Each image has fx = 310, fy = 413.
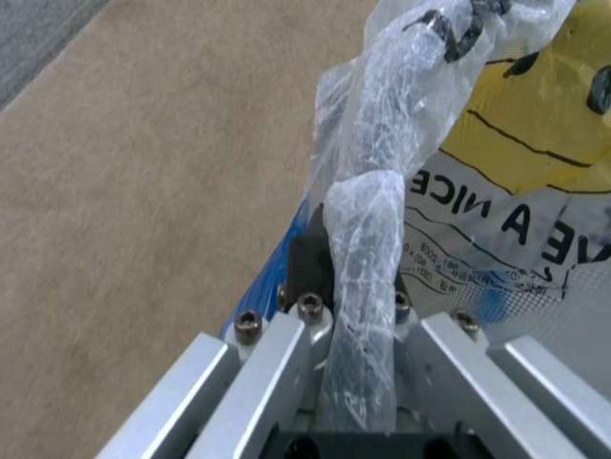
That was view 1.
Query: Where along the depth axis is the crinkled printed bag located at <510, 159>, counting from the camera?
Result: around 16.1 cm
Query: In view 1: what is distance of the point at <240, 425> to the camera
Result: around 6.3 cm
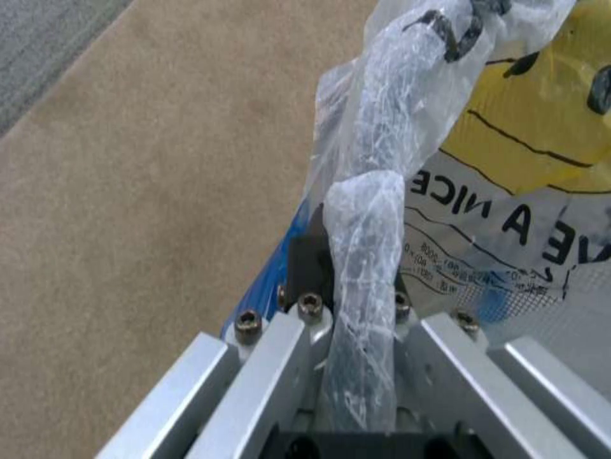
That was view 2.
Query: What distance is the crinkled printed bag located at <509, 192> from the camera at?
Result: around 17.7 cm
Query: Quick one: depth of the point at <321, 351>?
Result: around 9.7 cm
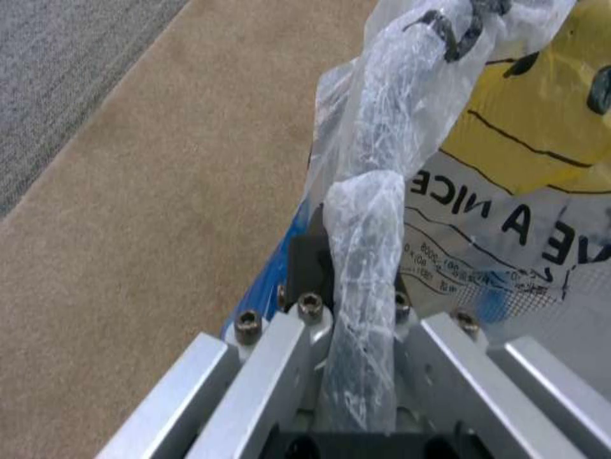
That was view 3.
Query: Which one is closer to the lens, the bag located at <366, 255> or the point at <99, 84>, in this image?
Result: the bag located at <366, 255>
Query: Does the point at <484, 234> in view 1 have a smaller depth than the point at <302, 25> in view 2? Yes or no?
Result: yes
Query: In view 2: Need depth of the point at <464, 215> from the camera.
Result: around 20.0 cm
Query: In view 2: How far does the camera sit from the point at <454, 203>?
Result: around 19.7 cm
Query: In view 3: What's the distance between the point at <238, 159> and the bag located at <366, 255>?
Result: around 40.3 cm
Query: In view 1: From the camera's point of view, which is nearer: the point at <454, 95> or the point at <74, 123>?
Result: the point at <454, 95>
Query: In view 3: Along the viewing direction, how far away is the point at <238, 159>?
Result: around 46.8 cm
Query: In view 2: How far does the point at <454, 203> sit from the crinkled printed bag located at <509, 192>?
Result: around 3.0 cm
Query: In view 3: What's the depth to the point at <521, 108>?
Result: around 14.7 cm
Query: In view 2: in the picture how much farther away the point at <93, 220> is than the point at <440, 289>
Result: around 15.7 cm
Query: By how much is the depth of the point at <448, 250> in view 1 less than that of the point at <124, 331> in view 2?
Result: 15.1 cm
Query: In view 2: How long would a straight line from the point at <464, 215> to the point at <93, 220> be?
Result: around 43.3 cm
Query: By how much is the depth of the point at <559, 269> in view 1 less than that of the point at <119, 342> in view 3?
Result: 17.6 cm
